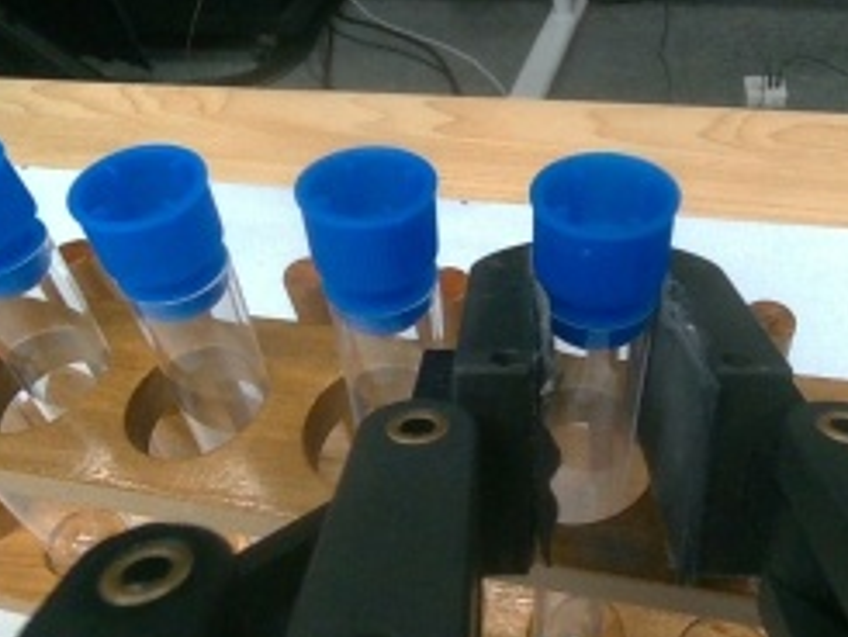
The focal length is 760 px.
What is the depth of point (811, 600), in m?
0.069
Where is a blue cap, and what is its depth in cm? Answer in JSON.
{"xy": [603, 195], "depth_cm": 7.8}
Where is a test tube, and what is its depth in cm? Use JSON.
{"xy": [140, 202], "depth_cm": 9.3}
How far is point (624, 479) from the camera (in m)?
0.089
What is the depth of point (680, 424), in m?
0.081
